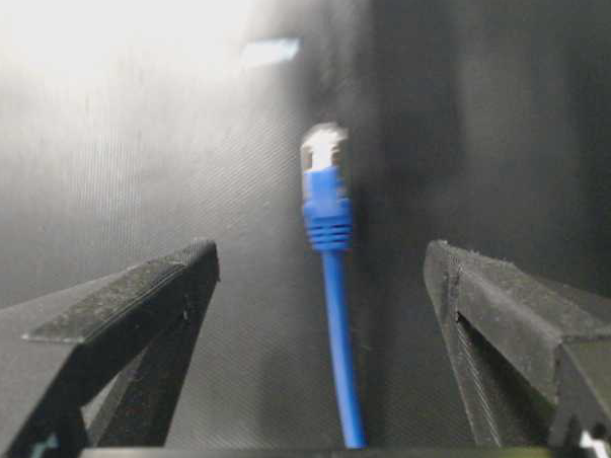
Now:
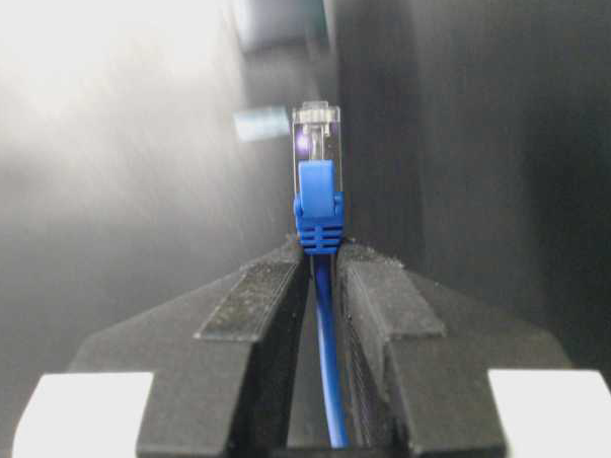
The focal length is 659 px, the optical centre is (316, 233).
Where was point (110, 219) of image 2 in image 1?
[110, 146]
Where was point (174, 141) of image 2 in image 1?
[180, 66]
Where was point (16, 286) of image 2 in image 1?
[8, 215]
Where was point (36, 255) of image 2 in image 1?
[30, 183]
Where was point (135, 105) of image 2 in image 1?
[138, 29]
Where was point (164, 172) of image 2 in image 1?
[168, 98]
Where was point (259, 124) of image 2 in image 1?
[270, 49]
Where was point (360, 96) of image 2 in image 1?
[377, 21]
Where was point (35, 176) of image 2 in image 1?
[31, 102]
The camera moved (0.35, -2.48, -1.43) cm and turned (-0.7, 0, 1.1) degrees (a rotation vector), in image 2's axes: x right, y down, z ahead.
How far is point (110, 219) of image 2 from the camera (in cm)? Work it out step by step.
Match in image 1: (110, 146)
Lens distortion: small
With the camera's turn undone = (110, 146) rotated by (0.7, 0, -1.1) degrees = (108, 142)
Parallax in y = 142 - 219 = -77 px
Pixels from centre = 142 - 233 = -91 px
Depth = (focal length × move down - pixels from centre × move ahead) / parallax = (659 × (-2.48) - (-91) × (-1.43)) / (-77) = (-1634.32 - 130.13) / (-77) = -1764.45 / (-77) = 22.9 cm
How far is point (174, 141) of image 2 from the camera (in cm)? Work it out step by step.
Match in image 1: (180, 66)
Lens distortion: small
With the camera's turn undone = (180, 66) rotated by (0.7, 0, -1.1) degrees = (176, 60)
Parallax in y = 60 - 141 = -81 px
Pixels from centre = 60 - 233 = -173 px
Depth = (focal length × move down - pixels from centre × move ahead) / parallax = (659 × (-2.48) - (-173) × (-1.43)) / (-81) = (-1634.32 - 247.39) / (-81) = -1881.71 / (-81) = 23.2 cm
